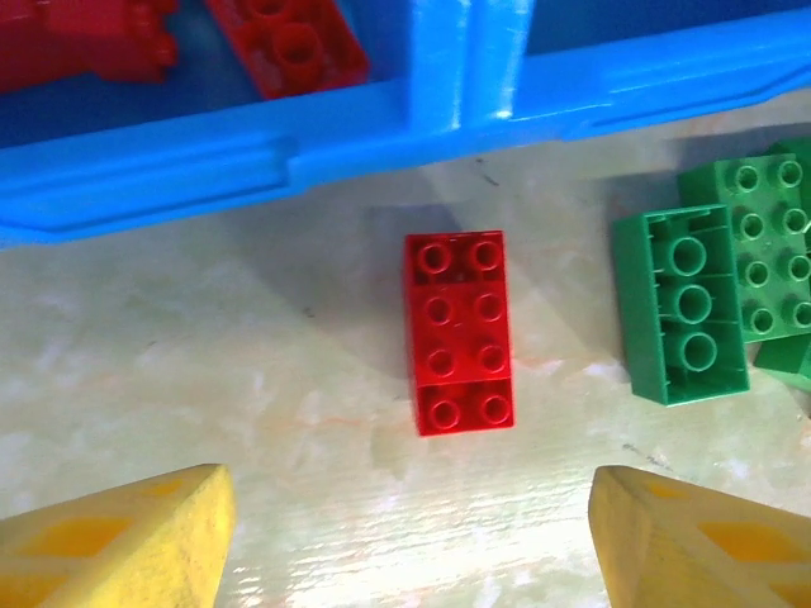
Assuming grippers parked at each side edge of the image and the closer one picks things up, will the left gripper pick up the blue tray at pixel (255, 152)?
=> yes
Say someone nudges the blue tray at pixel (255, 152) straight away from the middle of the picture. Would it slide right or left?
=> left
